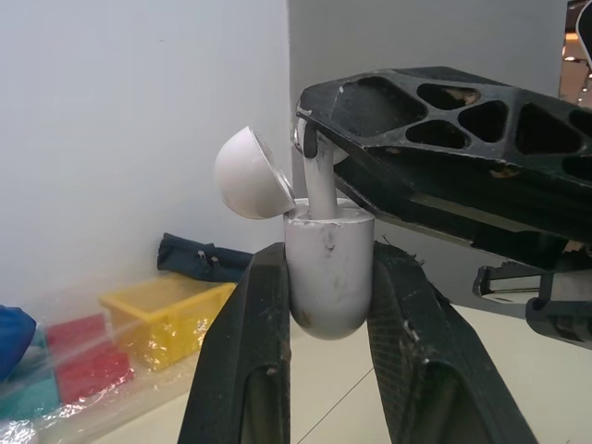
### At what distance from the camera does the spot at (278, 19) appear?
862 mm

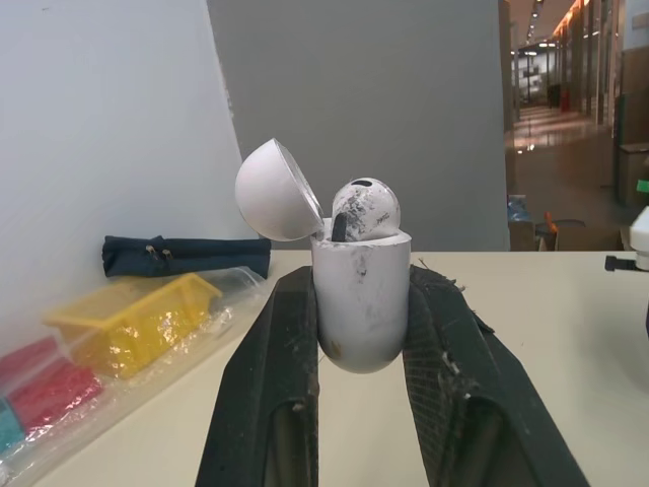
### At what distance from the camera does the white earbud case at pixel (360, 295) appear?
75 mm

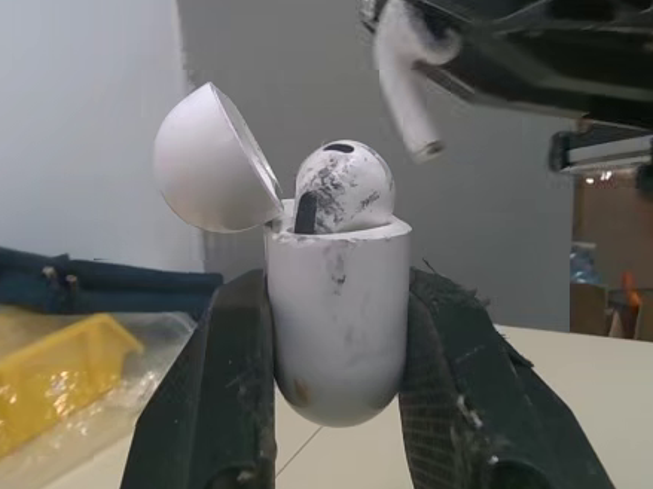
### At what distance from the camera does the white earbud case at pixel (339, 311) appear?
77 mm

